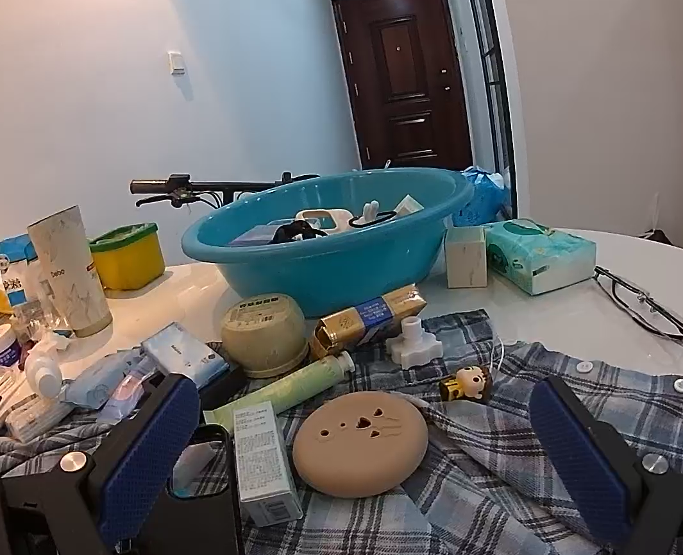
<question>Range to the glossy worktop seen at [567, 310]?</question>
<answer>Around 0.3 m.</answer>
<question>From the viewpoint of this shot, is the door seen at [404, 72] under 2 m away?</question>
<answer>No.</answer>
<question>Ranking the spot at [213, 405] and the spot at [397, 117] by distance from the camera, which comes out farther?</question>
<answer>The spot at [397, 117].</answer>
